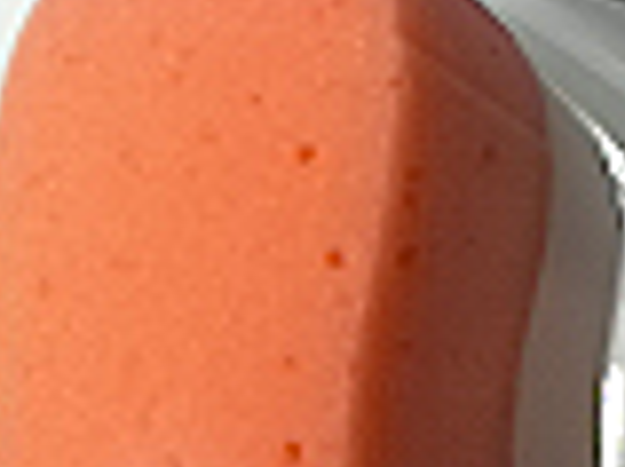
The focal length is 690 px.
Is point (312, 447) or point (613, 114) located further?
point (613, 114)

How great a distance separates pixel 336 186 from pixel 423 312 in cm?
2.4

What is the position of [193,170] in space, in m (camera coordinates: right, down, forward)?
(-0.022, -0.011, 0.126)

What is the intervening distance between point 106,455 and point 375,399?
55 millimetres

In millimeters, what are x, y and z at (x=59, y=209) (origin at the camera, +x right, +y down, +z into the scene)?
(-54, -5, 147)

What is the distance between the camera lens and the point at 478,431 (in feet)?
0.413

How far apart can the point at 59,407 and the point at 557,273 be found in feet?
0.344

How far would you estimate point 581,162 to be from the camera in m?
0.146

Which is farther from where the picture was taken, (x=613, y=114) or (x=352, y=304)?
(x=613, y=114)

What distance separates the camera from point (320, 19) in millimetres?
115

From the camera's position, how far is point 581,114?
0.486ft

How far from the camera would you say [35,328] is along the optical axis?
145 mm

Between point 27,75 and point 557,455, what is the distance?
0.144 meters

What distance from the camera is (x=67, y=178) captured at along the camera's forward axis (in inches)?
5.80

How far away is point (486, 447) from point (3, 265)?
0.110 metres

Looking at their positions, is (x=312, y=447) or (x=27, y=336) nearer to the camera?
(x=312, y=447)

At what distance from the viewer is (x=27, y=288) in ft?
0.487

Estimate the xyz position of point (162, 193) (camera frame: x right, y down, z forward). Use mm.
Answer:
(-28, -7, 130)

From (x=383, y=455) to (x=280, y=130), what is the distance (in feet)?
0.178

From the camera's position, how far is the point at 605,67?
0.169m

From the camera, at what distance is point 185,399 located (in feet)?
0.382
